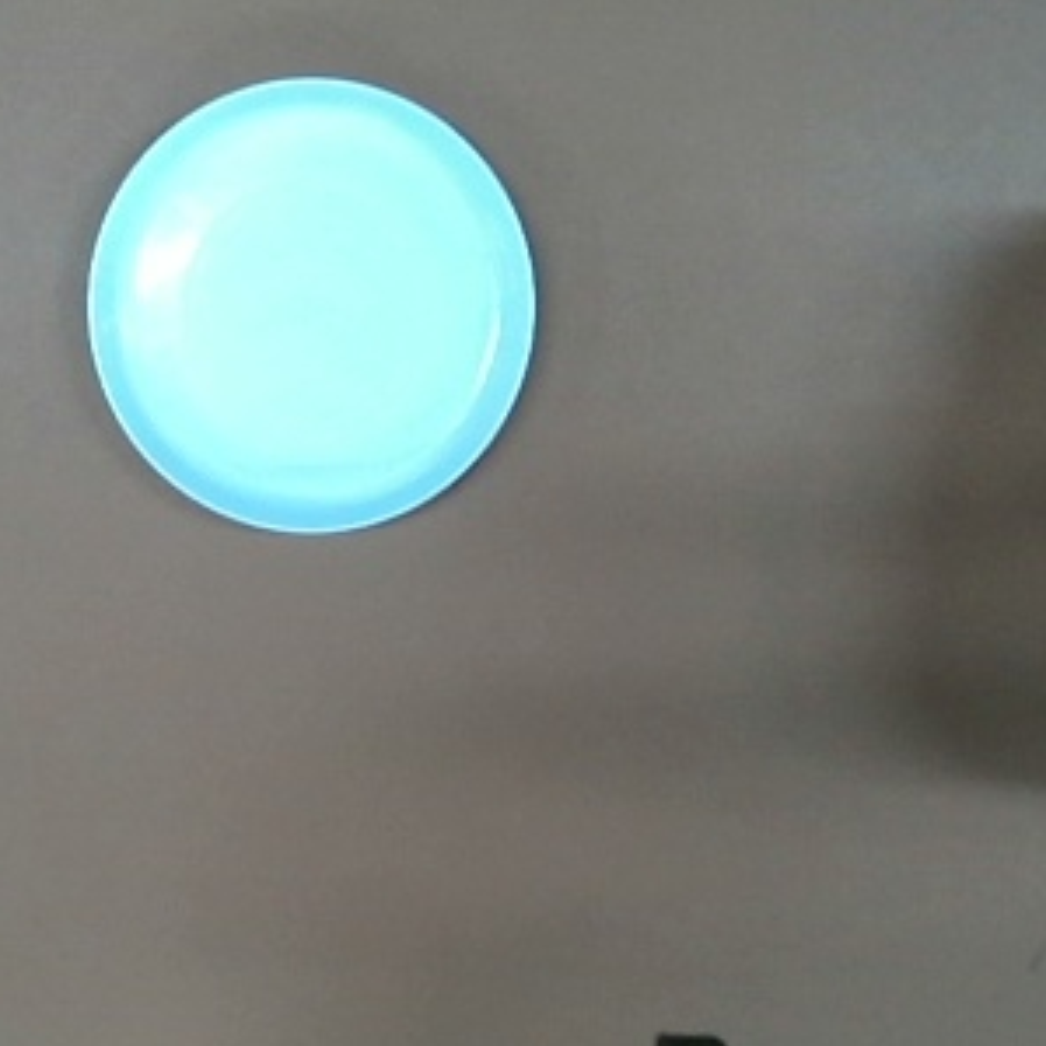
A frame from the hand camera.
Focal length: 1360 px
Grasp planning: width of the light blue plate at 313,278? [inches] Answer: 7.3 inches
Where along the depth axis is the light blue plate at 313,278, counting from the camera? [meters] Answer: 0.576 meters
